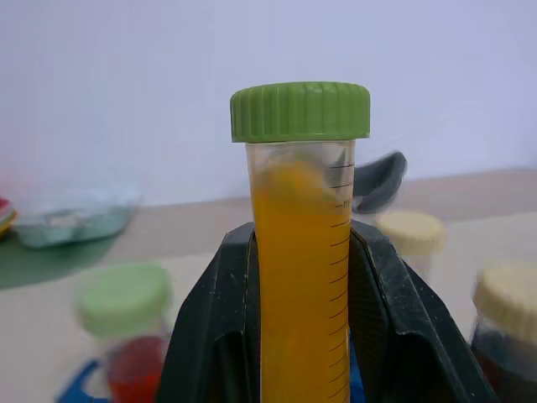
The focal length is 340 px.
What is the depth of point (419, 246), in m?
0.175
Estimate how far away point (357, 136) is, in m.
0.073
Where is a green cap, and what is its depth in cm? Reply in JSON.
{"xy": [314, 111], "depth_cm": 6.7}
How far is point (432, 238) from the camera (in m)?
0.173
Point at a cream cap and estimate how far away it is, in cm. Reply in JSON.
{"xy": [506, 290], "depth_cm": 13.1}
